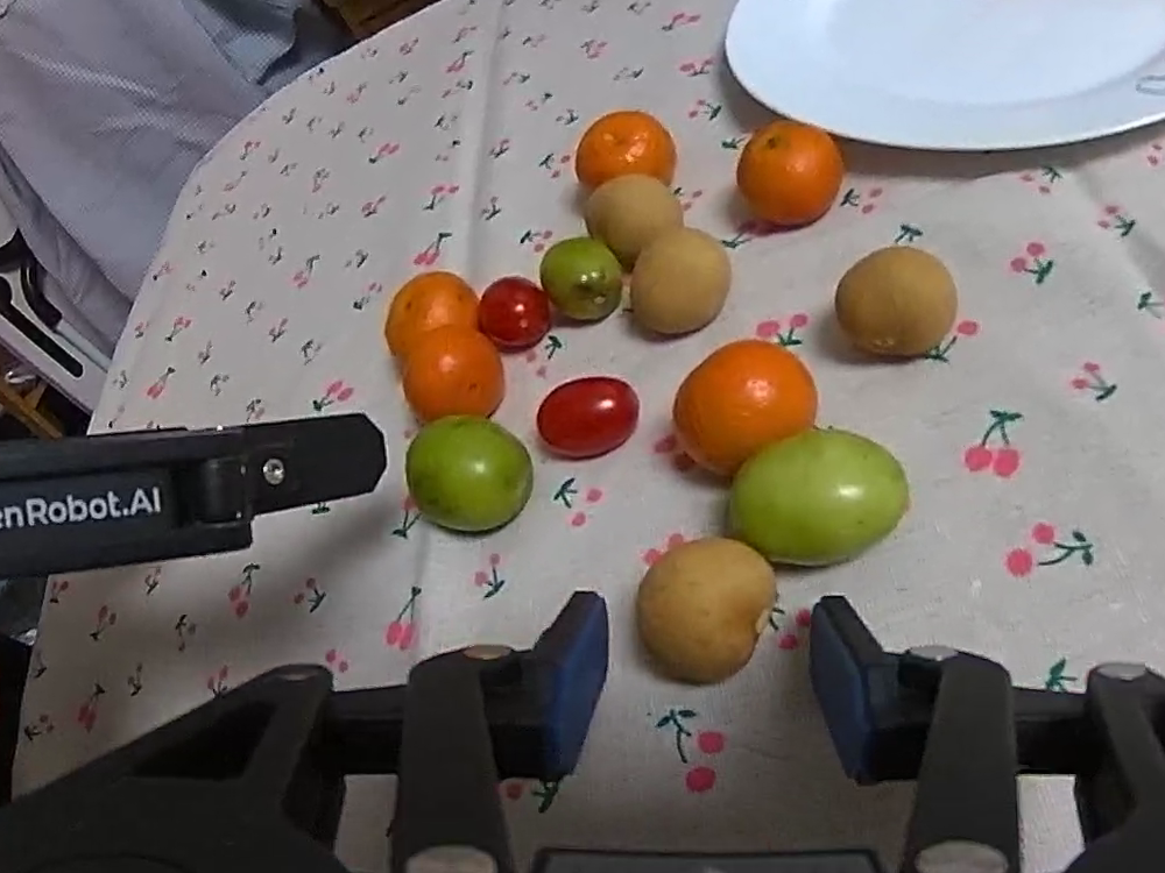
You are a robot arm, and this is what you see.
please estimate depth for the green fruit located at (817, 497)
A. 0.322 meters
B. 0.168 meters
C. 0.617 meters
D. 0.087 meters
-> B
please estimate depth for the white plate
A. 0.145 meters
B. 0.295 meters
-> B
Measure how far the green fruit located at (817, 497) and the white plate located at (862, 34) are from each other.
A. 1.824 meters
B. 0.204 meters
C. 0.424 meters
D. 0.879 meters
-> B
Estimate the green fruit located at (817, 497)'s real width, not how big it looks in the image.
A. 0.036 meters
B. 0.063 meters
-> A
